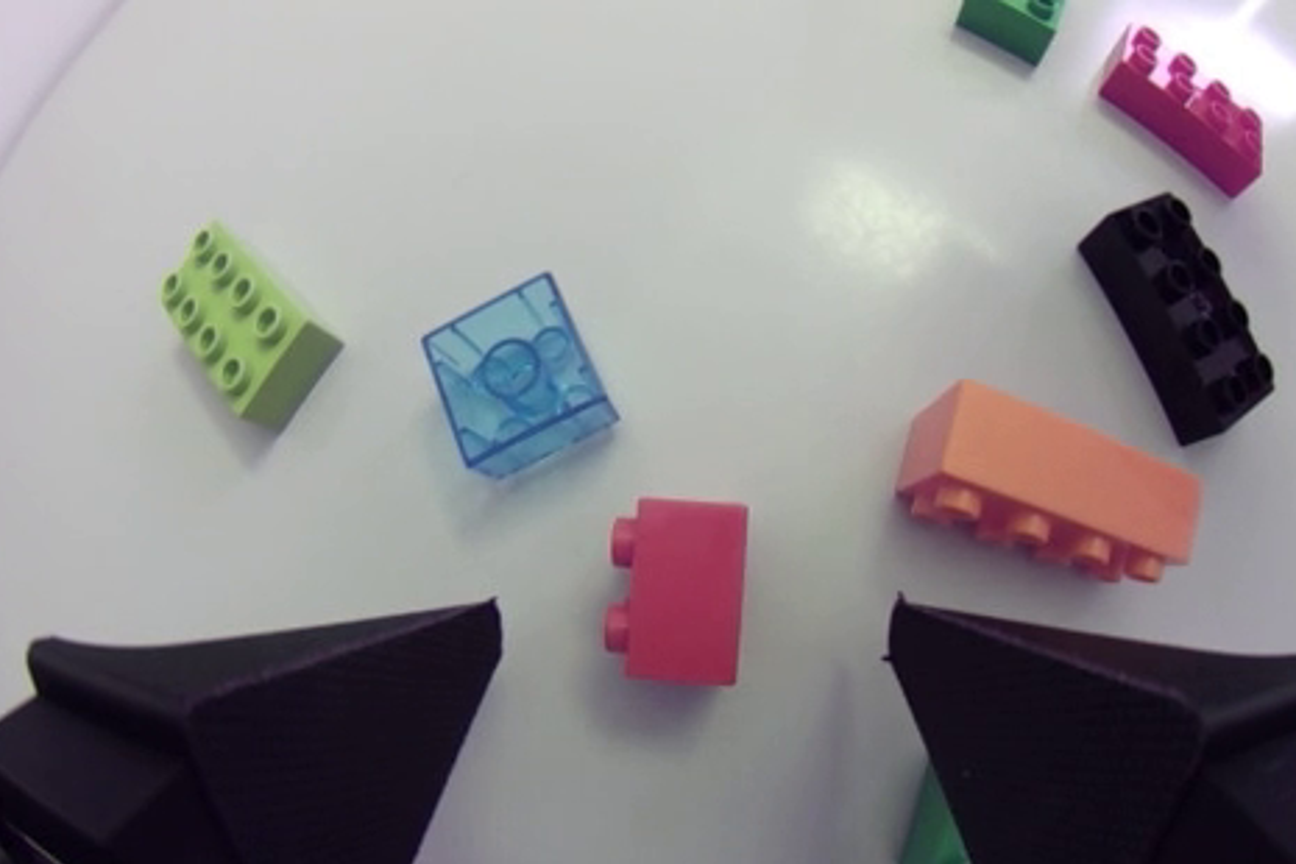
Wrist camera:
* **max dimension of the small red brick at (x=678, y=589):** 3.1 cm
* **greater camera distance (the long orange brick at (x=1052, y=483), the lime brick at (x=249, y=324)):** the lime brick
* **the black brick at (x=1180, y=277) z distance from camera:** 12.3 cm
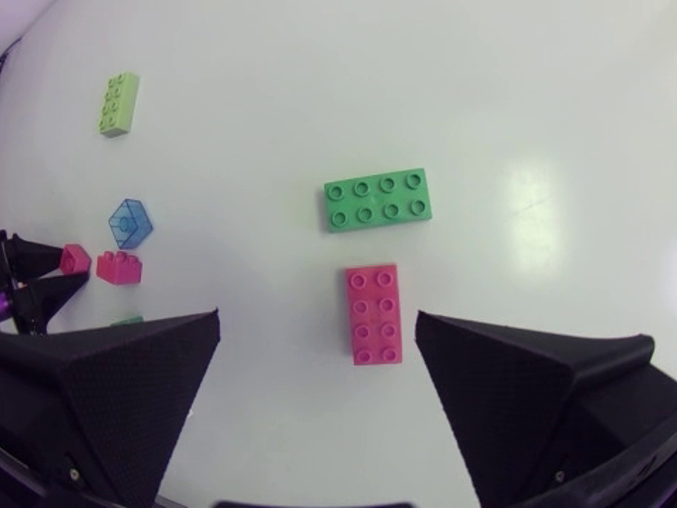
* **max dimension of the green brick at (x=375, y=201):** 6.3 cm
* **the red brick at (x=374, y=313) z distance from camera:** 18.9 cm
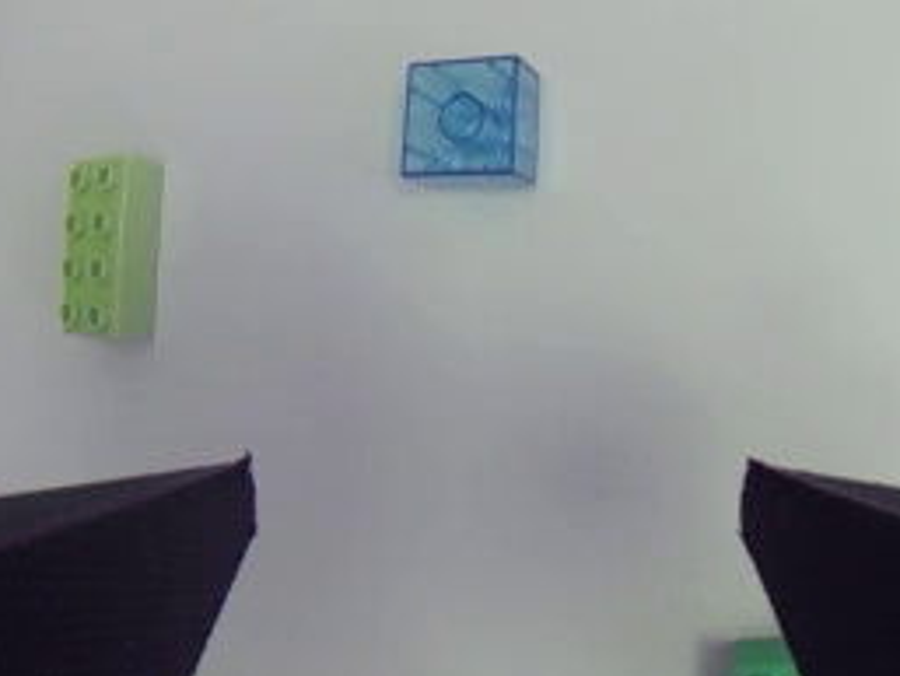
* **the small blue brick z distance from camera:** 20.2 cm
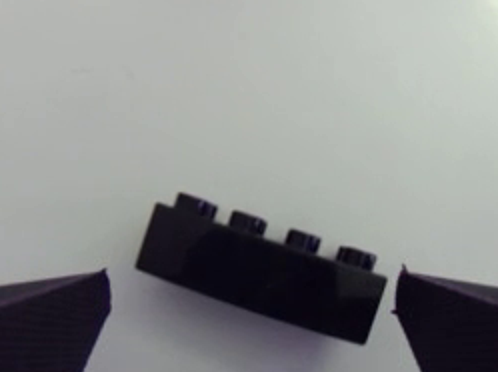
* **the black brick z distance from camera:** 11.1 cm
